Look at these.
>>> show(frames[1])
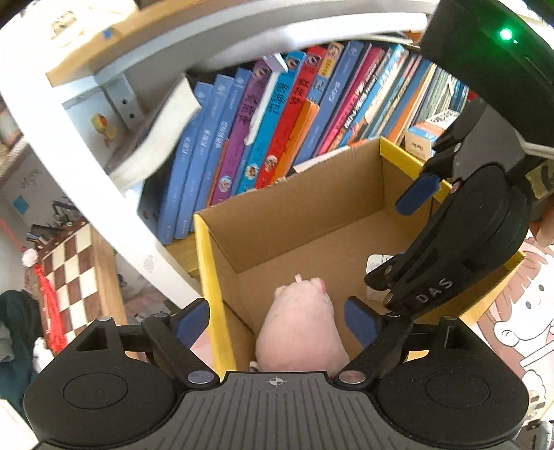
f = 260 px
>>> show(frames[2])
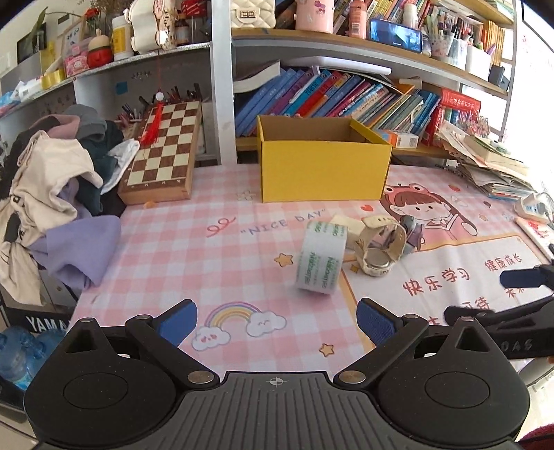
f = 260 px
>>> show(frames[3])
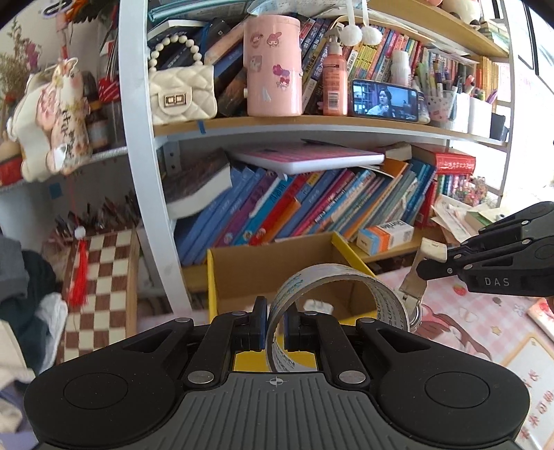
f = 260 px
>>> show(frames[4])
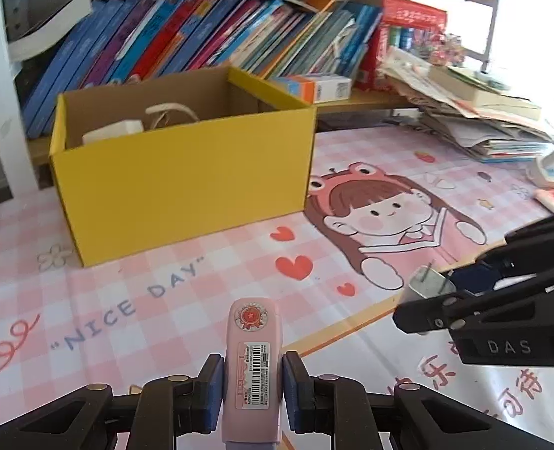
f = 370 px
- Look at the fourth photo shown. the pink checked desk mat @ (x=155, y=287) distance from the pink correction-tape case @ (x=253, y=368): 19.0 cm
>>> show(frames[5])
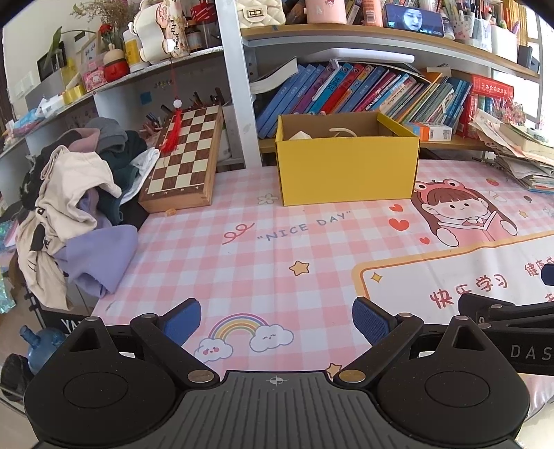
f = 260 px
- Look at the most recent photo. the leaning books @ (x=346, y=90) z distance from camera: 55.2 cm
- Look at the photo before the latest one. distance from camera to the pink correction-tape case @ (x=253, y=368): 13.8 cm
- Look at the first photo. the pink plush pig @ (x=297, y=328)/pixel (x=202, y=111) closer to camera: The pink plush pig @ (x=297, y=328)
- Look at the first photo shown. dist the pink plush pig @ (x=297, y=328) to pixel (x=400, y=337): 13.5 cm
